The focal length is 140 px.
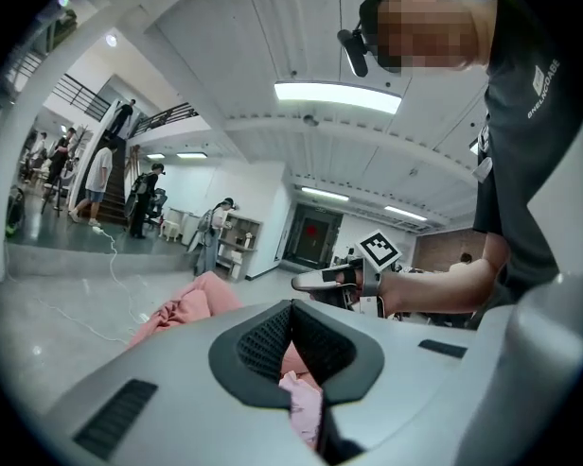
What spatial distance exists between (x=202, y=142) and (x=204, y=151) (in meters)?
0.586

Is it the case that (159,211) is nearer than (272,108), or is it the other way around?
(272,108)

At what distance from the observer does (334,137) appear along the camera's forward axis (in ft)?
7.165

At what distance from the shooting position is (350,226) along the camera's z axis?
520.8 centimetres

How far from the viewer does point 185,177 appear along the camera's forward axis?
3814 millimetres

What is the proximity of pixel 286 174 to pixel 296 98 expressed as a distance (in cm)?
246.6

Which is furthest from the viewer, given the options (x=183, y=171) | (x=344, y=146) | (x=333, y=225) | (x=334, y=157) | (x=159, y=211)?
(x=333, y=225)

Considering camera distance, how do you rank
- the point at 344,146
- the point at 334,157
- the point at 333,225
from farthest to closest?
the point at 333,225 → the point at 334,157 → the point at 344,146

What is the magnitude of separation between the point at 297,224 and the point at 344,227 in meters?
1.829

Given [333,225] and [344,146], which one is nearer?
[344,146]

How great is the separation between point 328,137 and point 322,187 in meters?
1.861

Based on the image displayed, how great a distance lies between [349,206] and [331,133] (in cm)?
323.5

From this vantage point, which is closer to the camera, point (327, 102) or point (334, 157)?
point (327, 102)

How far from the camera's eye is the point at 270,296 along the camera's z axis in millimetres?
2679

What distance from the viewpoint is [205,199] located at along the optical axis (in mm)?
3584

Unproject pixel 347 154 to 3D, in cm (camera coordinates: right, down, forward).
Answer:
(112.5, -156.5, 254.4)

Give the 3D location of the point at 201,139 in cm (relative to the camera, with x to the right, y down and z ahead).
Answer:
(-235.6, -244.8, 297.3)

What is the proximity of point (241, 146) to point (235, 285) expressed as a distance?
3103 millimetres

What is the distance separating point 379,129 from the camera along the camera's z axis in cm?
168.0

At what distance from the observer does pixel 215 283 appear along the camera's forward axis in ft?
1.687

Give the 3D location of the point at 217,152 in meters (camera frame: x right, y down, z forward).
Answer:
(-2.189, -2.376, 3.622)

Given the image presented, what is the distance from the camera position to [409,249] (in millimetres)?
4656

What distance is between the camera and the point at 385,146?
1745mm
